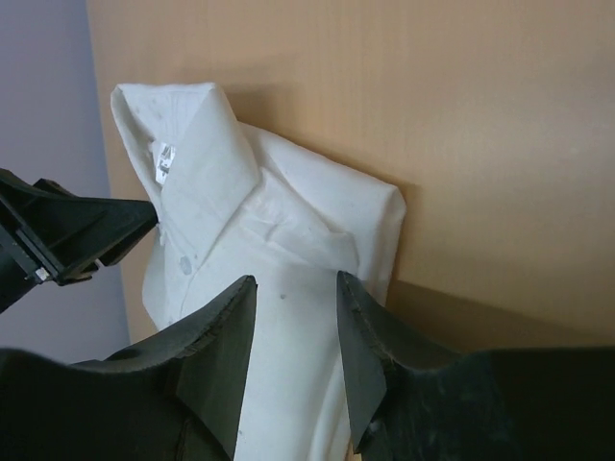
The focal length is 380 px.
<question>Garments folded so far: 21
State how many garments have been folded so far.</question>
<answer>21 garments</answer>
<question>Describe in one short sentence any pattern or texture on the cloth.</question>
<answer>The cloth is plain white with soft folds and wrinkles.</answer>
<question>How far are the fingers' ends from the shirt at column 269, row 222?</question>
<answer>3.6 centimetres</answer>
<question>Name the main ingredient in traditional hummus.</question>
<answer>Chickpeas</answer>
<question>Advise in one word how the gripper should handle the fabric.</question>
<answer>Gently</answer>
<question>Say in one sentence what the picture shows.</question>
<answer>Black gripper fingers are in front of a folded white cloth item on a light brown surface, with another black gripper at the left edge touching the fabric.</answer>
